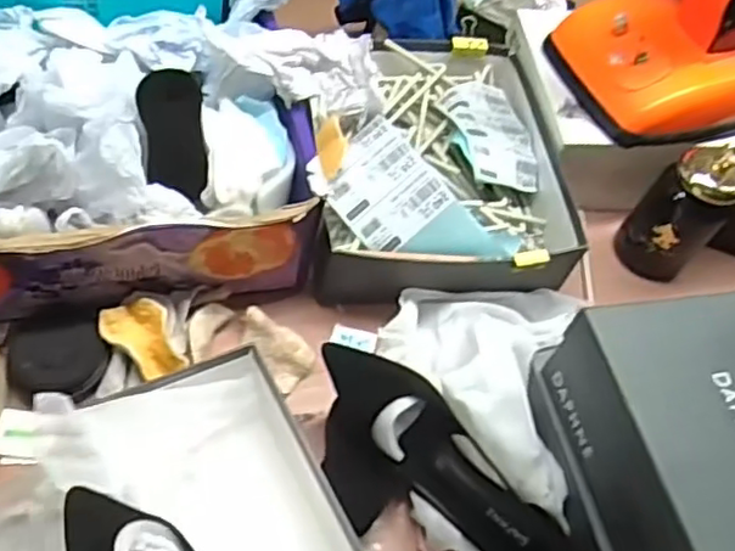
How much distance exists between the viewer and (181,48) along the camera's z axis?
2.459ft

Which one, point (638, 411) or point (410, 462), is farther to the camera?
point (410, 462)

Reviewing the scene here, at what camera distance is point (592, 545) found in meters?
0.604

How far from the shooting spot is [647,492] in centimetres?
54.6

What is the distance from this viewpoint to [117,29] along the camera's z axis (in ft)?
2.420

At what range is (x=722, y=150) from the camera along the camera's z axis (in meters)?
0.770

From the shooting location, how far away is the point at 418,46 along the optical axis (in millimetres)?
909

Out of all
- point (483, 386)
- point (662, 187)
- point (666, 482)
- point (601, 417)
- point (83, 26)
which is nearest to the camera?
point (666, 482)

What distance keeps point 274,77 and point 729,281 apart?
0.548 m

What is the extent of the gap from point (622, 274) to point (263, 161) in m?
0.434

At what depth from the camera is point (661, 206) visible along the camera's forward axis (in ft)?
2.668

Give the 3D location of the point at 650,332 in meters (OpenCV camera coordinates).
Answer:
(0.201, 0.042, 0.580)

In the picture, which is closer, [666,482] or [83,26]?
[666,482]

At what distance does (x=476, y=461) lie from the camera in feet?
2.112

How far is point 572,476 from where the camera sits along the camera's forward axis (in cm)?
63.4

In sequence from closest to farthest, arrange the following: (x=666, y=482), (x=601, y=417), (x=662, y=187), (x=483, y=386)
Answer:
(x=666, y=482) < (x=601, y=417) < (x=483, y=386) < (x=662, y=187)

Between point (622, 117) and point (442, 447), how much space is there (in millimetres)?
397

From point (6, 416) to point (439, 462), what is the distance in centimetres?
39.3

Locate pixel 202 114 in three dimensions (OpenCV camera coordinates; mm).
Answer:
(-162, -157, 717)

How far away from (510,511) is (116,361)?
1.216ft

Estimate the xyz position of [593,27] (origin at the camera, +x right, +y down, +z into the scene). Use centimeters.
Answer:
(23.6, -26.6, 84.8)

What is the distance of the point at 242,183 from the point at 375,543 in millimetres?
349
